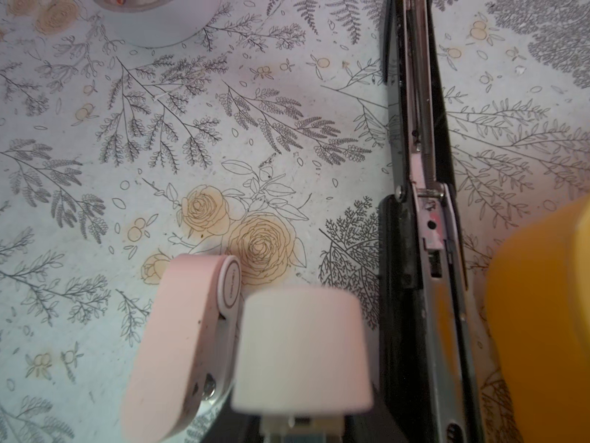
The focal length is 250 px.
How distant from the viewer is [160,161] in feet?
0.531

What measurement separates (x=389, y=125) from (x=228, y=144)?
10.0cm

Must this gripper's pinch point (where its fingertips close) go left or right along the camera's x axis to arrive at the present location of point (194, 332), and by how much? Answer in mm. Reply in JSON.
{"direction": "left", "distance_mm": 41}

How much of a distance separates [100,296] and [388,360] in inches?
6.06

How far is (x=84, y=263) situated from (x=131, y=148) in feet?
0.236

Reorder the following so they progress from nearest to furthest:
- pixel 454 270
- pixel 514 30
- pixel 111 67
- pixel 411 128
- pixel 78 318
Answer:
pixel 454 270 < pixel 411 128 < pixel 78 318 < pixel 514 30 < pixel 111 67

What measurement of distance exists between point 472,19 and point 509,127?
8.5cm

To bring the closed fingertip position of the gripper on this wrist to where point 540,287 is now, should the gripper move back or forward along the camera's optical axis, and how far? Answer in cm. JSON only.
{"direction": "back", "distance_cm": 2.1}

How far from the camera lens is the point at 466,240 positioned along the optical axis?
0.128 metres

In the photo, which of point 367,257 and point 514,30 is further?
point 514,30

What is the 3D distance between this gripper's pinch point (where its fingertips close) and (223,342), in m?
0.044

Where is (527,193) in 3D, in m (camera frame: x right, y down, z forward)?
(0.128, -0.014, 0.131)

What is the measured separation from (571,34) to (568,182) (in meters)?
0.106

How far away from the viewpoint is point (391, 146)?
133mm

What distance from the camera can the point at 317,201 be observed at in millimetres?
143

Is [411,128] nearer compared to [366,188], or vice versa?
[411,128]

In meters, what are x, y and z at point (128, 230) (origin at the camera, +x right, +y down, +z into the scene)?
(-0.098, 0.005, 0.151)

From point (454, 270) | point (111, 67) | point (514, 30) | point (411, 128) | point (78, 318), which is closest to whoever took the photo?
point (454, 270)

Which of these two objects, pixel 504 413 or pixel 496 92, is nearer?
pixel 504 413

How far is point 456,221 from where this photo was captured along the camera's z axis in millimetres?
104

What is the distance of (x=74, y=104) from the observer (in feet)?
0.601

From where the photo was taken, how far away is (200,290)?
10.5 cm

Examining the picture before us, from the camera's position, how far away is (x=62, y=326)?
140mm

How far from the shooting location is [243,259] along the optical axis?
139 mm

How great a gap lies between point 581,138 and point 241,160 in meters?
0.201

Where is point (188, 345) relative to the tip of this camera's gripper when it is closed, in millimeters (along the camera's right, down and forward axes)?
(-43, -5, 0)

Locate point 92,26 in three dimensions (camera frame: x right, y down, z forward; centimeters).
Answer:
(-16.5, -15.0, 20.5)
